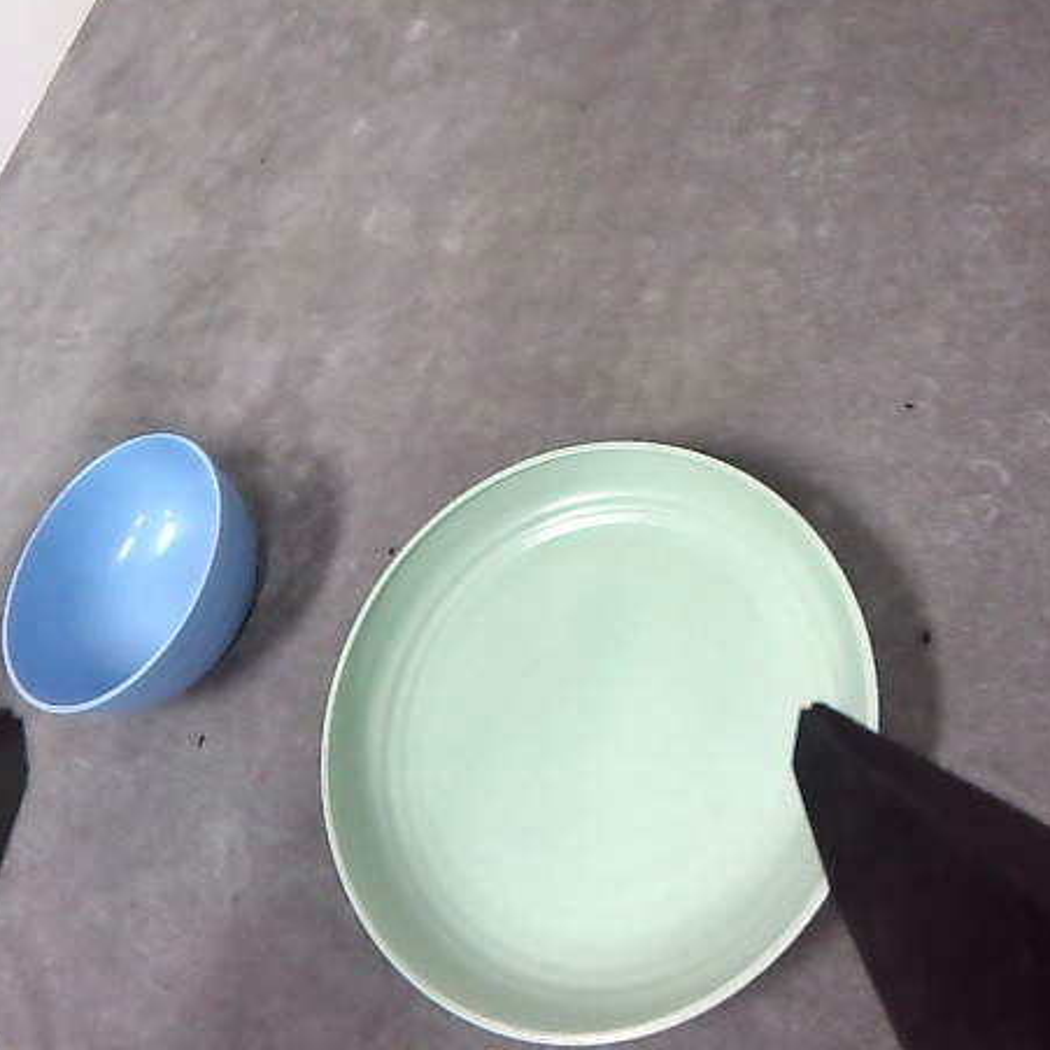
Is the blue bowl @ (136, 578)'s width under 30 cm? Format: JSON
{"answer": true}
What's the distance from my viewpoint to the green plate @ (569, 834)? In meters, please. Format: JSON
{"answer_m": 0.355}
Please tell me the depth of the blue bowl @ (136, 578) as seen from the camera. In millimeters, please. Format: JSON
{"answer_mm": 529}
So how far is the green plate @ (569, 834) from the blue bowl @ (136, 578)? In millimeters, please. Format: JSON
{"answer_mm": 269}
